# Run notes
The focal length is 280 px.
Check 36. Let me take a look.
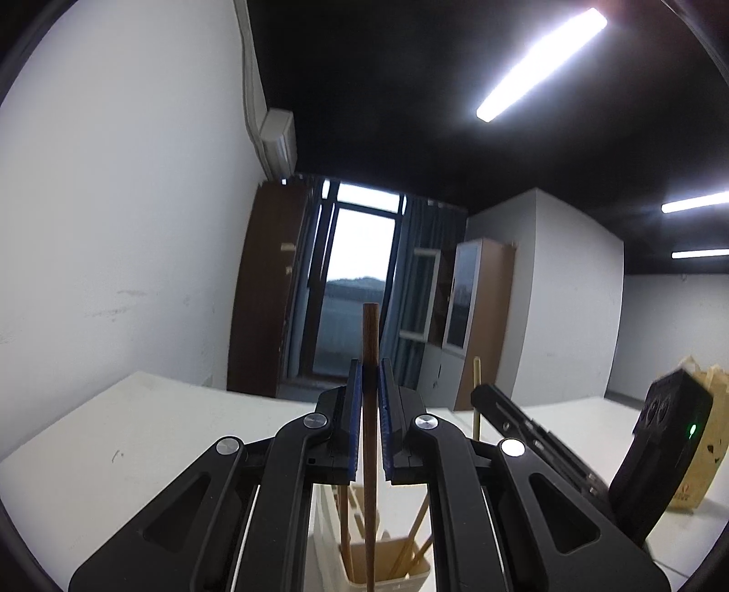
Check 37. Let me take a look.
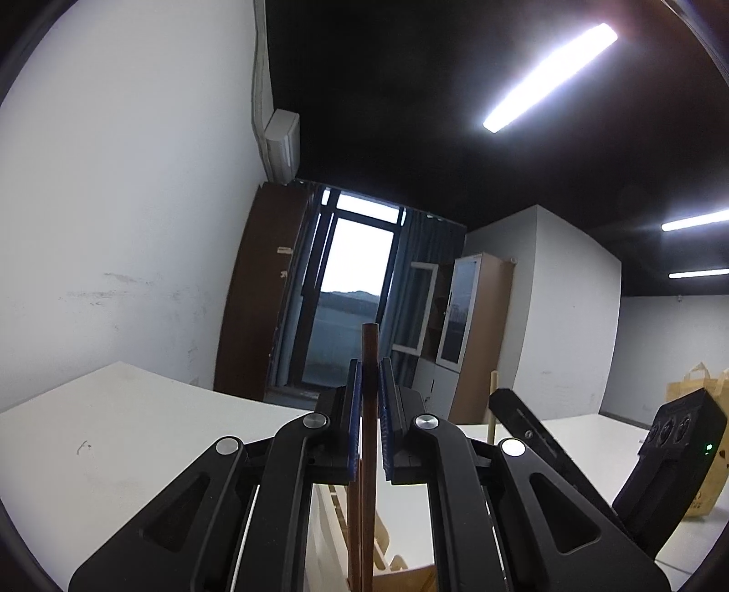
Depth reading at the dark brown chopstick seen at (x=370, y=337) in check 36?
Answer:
0.4 ft
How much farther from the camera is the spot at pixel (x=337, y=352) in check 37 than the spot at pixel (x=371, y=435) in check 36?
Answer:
10.1 ft
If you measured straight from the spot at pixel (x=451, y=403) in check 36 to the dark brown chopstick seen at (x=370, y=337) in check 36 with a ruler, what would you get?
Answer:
8.0 ft
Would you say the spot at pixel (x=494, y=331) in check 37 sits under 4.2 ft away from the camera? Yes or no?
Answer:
no
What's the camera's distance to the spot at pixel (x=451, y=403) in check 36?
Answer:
7.5 ft
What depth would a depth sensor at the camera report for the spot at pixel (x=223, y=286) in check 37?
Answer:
6.0 ft
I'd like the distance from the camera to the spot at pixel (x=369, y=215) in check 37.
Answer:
10.6 ft
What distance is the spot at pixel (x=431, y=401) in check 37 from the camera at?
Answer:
8.1 ft
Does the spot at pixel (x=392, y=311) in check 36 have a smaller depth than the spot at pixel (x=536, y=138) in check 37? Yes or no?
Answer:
no
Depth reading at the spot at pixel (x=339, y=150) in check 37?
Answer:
7.6 ft
